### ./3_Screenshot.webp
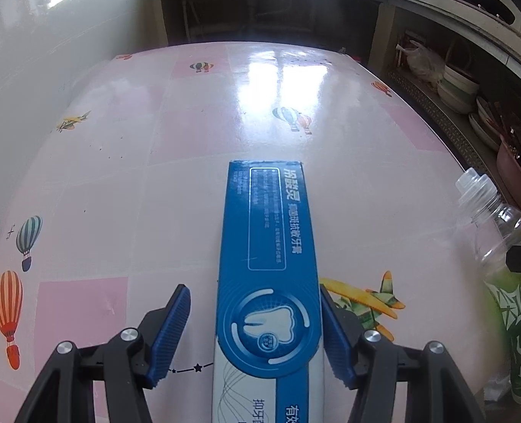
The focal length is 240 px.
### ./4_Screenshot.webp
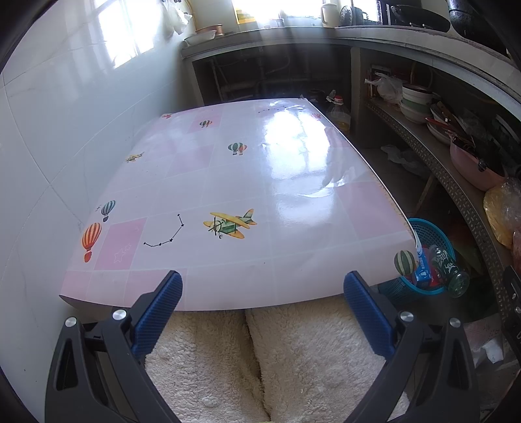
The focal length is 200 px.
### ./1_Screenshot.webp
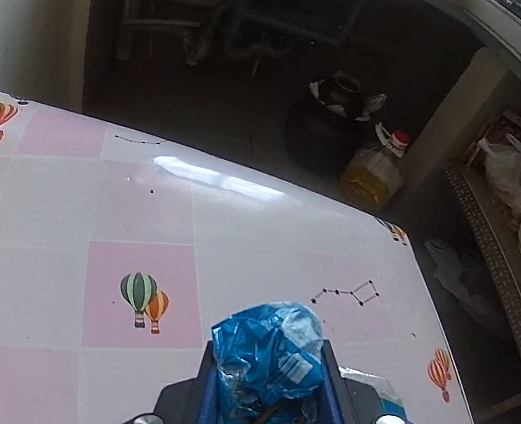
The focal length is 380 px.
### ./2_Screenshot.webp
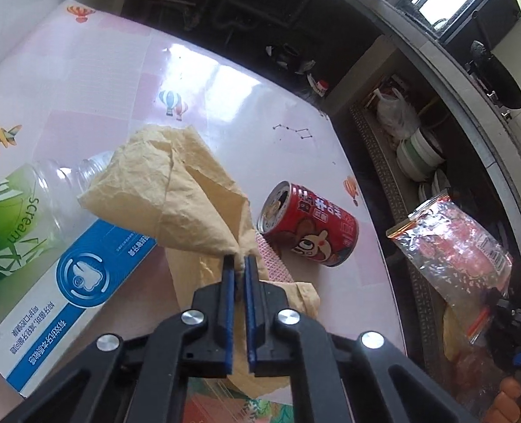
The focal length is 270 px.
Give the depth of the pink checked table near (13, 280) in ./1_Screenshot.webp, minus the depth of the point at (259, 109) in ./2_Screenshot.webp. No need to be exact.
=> -5 in
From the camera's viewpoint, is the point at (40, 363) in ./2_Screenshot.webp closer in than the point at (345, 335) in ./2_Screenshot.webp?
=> Yes
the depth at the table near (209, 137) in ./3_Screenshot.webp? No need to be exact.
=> 8 in
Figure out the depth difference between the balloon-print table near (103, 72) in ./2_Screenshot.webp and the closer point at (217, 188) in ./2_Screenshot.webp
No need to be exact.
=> 5 in
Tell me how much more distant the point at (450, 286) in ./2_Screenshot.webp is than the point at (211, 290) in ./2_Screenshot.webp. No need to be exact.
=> 4 in
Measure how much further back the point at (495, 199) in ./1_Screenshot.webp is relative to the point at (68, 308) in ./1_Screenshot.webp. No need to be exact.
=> 23 in
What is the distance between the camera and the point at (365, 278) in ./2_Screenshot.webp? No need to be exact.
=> 14 in
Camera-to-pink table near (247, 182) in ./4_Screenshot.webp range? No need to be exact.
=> 12 in
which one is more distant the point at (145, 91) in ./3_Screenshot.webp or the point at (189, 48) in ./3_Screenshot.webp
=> The point at (189, 48) in ./3_Screenshot.webp
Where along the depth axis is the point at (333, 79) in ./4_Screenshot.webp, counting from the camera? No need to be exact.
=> 47 in
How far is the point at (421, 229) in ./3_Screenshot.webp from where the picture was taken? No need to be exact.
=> 6 in
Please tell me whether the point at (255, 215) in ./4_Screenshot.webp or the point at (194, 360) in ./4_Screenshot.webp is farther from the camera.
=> The point at (255, 215) in ./4_Screenshot.webp
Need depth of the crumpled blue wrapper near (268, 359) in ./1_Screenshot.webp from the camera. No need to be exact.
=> 4 in
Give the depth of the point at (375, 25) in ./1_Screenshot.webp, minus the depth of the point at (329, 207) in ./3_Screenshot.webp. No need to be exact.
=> 39 in
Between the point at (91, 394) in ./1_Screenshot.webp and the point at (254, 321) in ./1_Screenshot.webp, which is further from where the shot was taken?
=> The point at (91, 394) in ./1_Screenshot.webp
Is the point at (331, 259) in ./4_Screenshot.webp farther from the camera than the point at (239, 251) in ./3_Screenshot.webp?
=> Yes
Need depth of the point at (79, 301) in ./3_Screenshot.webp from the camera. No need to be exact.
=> 5 in
